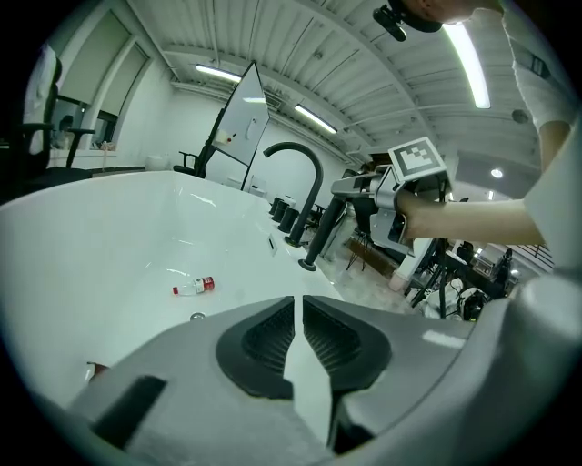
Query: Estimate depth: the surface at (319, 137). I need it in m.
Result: Approx. 3.73 m.
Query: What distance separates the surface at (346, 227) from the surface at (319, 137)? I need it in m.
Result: Approx. 3.42 m.
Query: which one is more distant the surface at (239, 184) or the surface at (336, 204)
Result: The surface at (239, 184).
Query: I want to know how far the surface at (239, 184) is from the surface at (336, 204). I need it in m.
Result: Approx. 3.51 m.
